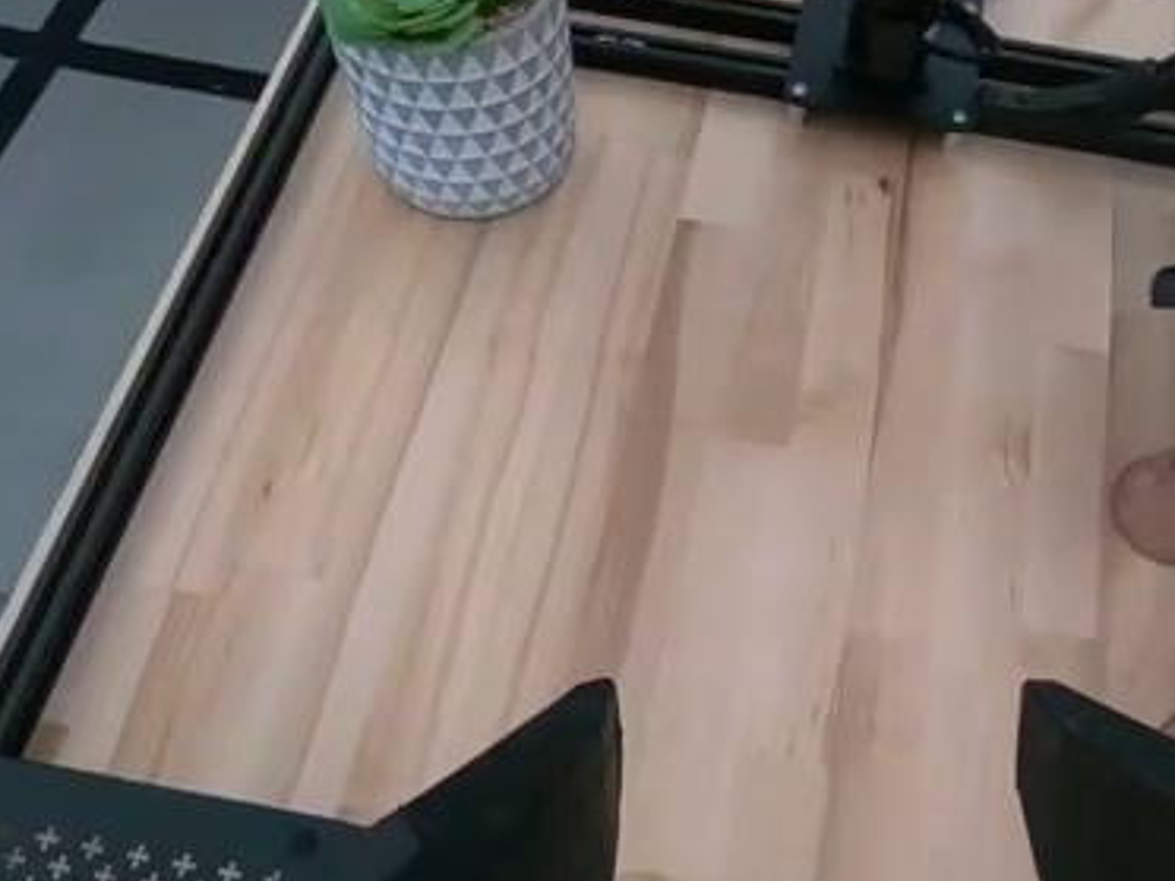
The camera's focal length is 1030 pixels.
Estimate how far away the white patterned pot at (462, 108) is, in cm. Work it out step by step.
Real span ~ 11.9 cm
Opposite edges: (372, 143), (569, 86)
Apparent span = sqrt((569 - 372)**2 + (143 - 86)**2) = 205 px
Depth = focal length * real span / apparent span = 1030 * 11.9 / 205 = 59.8 cm
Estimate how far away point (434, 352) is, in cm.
59.6
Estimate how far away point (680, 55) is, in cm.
68.9
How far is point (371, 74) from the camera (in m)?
0.543
